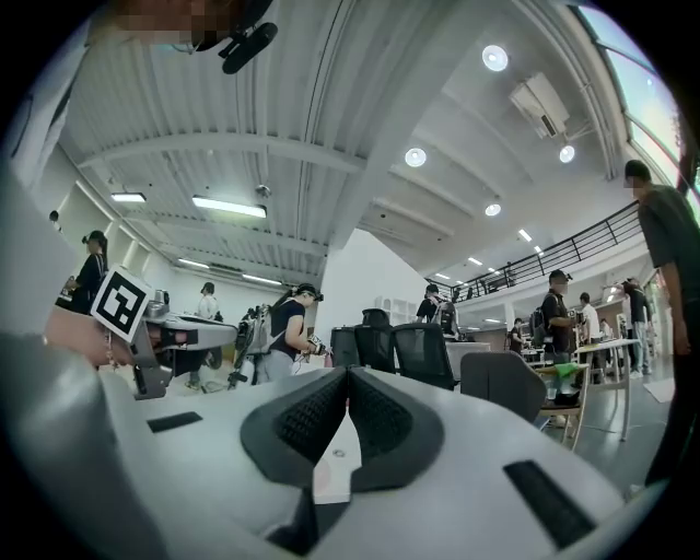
Work out how far the point at <290, 364> is from the camera's viewpoint.
A: 0.57 metres B: 0.81 metres C: 1.15 metres D: 1.62 metres
C
So how far away from us is the point at <253, 224> in this picture?
A: 0.55 metres B: 1.59 metres C: 0.94 metres D: 2.69 metres
D
For this image, determine the depth of the point at <214, 163>.
A: 0.96 metres B: 1.46 metres C: 0.41 metres D: 0.63 metres
B
Estimate the distance that separates the point at <214, 163> and the point at <387, 237>.
A: 3.90 metres B: 6.62 metres C: 2.29 metres
B
Which is the closer of the two, the point at <380, 287> or the point at <387, 237>?
A: the point at <387, 237> B: the point at <380, 287>
B
What is the Euclidean distance between the point at <301, 184> and the point at <380, 287>?
A: 2.62 metres B: 4.36 metres
A
